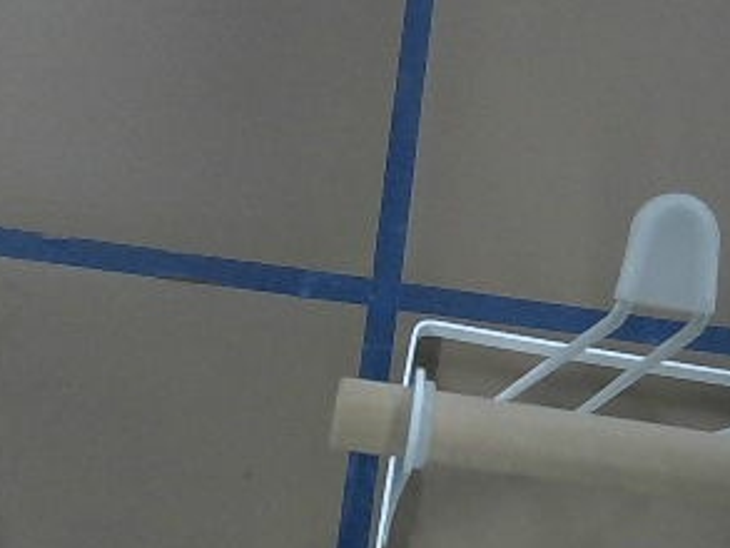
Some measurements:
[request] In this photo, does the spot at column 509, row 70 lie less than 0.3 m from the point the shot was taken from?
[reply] No.
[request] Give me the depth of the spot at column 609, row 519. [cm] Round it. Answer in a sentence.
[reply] From the lens, the spot at column 609, row 519 is about 37 cm away.
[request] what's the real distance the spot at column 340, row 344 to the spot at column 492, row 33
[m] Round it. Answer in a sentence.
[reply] From the spot at column 340, row 344 to the spot at column 492, row 33 it is 0.13 m.
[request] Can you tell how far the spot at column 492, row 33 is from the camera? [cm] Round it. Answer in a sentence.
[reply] The estimated depth of the spot at column 492, row 33 from the camera is 42 cm.
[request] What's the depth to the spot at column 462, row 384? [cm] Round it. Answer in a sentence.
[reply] In this image, the depth of the spot at column 462, row 384 is roughly 38 cm.
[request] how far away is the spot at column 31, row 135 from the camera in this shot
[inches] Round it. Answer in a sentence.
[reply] The spot at column 31, row 135 appears at a camera distance of 16 in.
